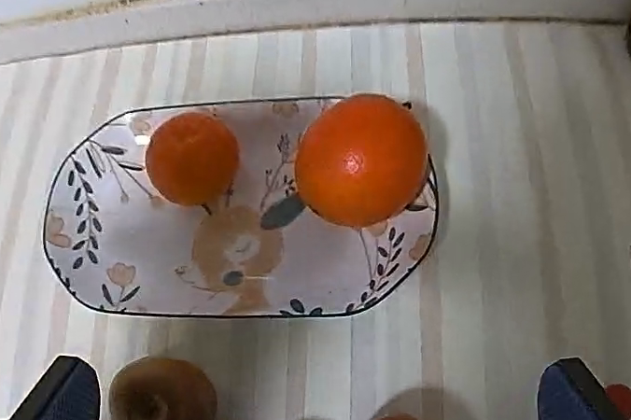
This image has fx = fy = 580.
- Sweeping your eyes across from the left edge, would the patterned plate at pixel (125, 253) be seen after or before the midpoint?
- Before
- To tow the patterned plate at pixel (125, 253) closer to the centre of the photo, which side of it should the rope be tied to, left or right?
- Right
